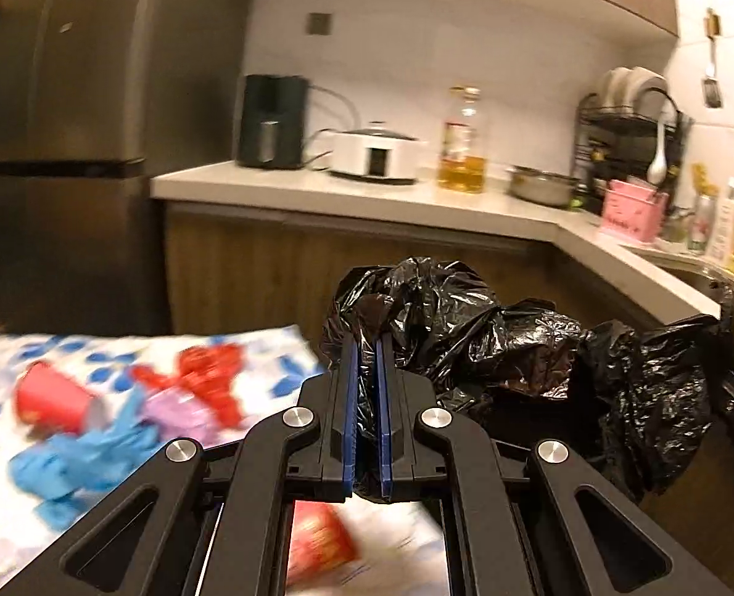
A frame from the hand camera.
Is it the point at x=294, y=174 or the point at x=360, y=318 that's farther from the camera? -> the point at x=294, y=174
Report the point-to-point distance between the point at x=485, y=398 and the point at x=428, y=459. -> 5.9cm
hey which is further back, the point at x=89, y=263 or the point at x=428, y=459 -> the point at x=89, y=263
Does the point at x=438, y=355 lie beyond 20cm of the camera? Answer yes or no. -> no
Which one is farther, camera-wise: the point at x=485, y=398 or the point at x=475, y=174? -> the point at x=475, y=174
